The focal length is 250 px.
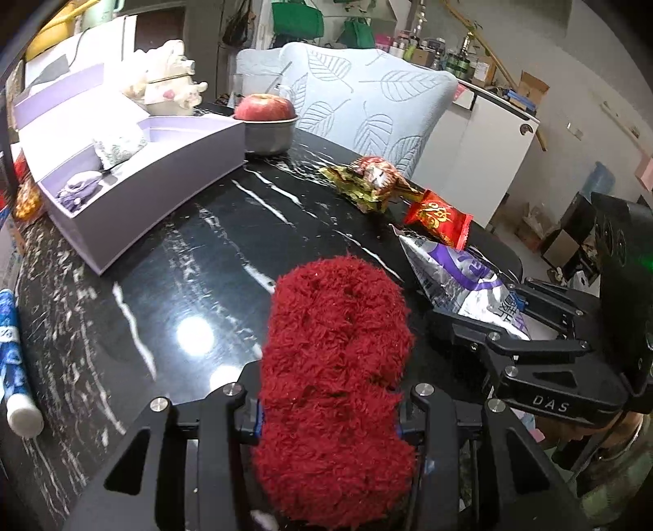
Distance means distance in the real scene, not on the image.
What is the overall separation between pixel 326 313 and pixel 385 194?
0.15 m

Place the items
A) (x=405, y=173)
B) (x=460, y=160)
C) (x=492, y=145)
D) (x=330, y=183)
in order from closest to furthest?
(x=330, y=183) < (x=405, y=173) < (x=492, y=145) < (x=460, y=160)

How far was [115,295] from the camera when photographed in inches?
5.39

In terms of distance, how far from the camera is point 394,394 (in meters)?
0.07

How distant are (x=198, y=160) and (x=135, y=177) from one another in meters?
0.08

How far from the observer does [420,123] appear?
1.253ft

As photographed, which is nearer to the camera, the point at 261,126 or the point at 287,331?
the point at 287,331

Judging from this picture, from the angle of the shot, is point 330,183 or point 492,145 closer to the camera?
point 330,183

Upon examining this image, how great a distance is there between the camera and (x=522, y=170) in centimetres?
163.0

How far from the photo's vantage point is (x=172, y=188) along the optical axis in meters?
0.19

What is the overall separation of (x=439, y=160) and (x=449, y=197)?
0.24 meters

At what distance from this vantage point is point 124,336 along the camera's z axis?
12.1 cm

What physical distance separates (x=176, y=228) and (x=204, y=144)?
9.1cm

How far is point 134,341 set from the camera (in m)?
0.12

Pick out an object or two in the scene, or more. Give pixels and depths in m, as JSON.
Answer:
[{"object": "metal bowl", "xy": [269, 134], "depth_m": 0.269}, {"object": "lilac organizer box", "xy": [134, 196], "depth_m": 0.155}, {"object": "black marble table", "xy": [183, 286], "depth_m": 0.155}, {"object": "sock", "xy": [334, 367], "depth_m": 0.074}, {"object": "apple", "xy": [265, 107], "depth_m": 0.245}]

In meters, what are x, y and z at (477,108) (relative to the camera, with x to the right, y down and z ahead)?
(0.862, -0.948, 0.984)

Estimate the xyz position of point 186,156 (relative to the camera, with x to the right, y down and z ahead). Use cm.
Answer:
(-13.1, -11.3, 19.2)

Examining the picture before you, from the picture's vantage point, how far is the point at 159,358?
0.12 m
